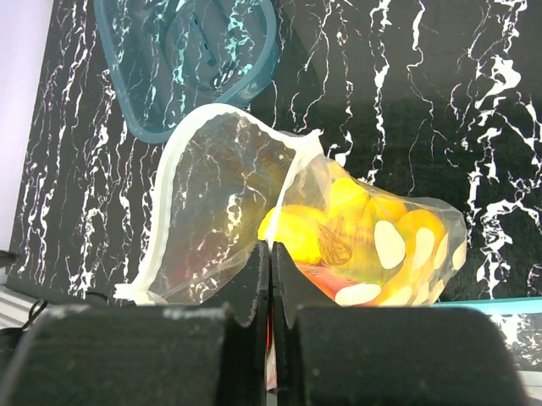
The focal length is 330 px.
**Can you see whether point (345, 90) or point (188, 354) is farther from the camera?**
point (345, 90)

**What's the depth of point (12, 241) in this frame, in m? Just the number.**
0.681

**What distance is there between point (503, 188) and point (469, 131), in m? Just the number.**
0.068

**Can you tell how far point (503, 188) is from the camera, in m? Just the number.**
0.329

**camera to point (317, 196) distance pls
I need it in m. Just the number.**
0.200

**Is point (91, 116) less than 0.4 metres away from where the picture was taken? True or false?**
False

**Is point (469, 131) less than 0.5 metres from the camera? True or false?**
True

